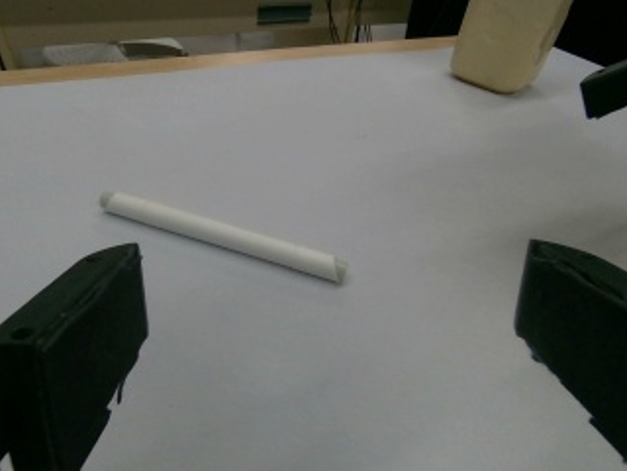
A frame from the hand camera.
the point at (590, 159) depth from viewpoint:
15 inches
front-most of the point at (275, 159), the point at (594, 313):
the point at (594, 313)
the point at (471, 63) depth (from camera):
18 inches
depth reading for the point at (435, 267):
10 inches
the point at (55, 30) z-depth:
47 inches
